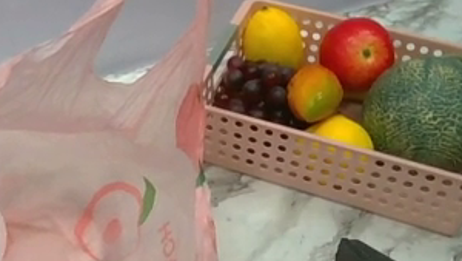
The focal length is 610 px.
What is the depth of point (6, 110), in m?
0.459
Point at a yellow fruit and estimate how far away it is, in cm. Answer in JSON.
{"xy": [271, 33], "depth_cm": 66.5}
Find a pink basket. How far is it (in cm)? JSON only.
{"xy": [436, 199], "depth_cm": 54.7}
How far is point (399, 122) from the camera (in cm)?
55.0
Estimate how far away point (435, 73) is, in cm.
54.8
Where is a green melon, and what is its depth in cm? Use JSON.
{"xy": [428, 110], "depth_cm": 53.7}
